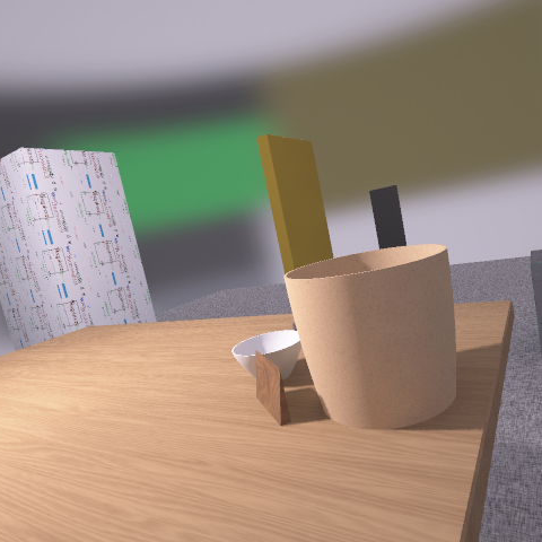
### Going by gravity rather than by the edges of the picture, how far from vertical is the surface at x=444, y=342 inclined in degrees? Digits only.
5

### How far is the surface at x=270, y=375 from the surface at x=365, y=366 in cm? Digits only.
11.9

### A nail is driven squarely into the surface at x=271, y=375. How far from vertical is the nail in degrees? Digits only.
79

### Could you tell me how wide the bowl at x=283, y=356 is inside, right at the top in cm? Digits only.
8.8

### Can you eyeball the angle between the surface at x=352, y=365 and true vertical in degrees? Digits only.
5

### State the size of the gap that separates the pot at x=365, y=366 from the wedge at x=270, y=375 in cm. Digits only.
2.6

